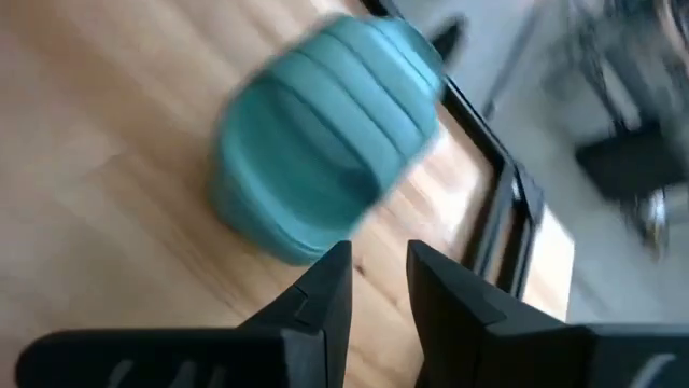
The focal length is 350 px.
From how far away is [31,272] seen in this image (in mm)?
163

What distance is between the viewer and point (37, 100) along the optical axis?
0.596ft

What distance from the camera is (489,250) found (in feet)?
1.160

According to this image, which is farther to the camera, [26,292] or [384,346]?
[384,346]

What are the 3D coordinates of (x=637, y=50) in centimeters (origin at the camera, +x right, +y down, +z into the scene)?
(228.8, -116.1, 277.3)

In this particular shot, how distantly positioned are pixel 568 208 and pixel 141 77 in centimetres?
304.7

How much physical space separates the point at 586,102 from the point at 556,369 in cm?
385.4

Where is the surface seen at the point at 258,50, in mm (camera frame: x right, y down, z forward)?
(-73, -114, 275)

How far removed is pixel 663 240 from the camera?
3.692 m

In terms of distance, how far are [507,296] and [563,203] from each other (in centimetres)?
302.0

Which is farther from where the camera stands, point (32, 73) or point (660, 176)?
point (660, 176)

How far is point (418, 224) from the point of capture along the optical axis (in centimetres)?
32.7

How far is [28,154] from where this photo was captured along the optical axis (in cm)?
17.4

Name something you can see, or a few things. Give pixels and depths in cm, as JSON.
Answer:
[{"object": "slipper", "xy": [322, 136], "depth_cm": 18.3}]

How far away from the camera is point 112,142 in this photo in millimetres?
197

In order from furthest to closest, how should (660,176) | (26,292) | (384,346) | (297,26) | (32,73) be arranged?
(660,176) → (297,26) → (384,346) → (32,73) → (26,292)

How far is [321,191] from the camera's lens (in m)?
0.189

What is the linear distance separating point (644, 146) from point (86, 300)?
350.7 cm
